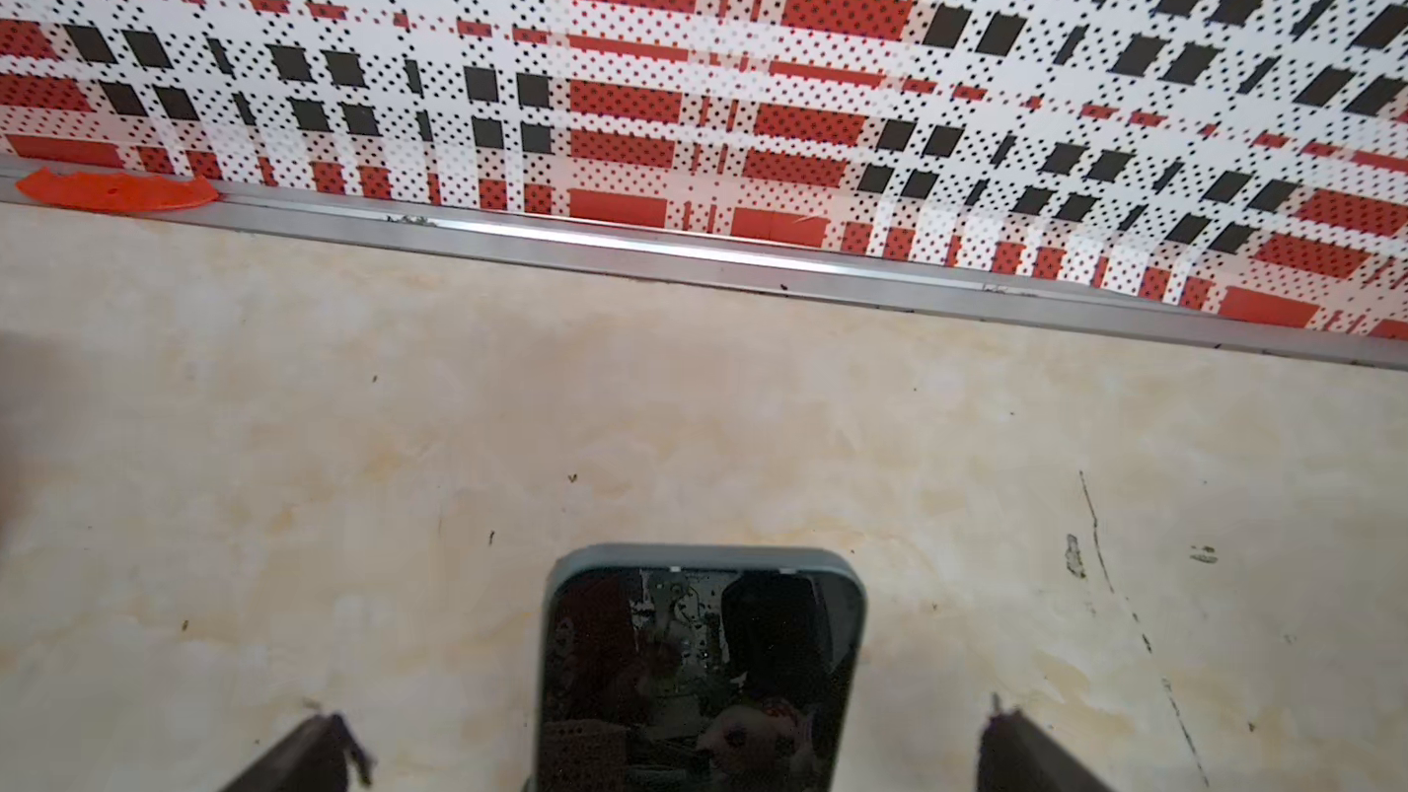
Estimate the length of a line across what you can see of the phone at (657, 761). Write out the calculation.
Actual span ~ 7.1 cm
Edges: (534, 749), (831, 778)
Span in the image = sqrt((831 - 534)**2 + (778 - 749)**2) = 298 px
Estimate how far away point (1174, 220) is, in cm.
45.5
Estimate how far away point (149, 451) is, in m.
0.322
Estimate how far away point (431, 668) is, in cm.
28.5
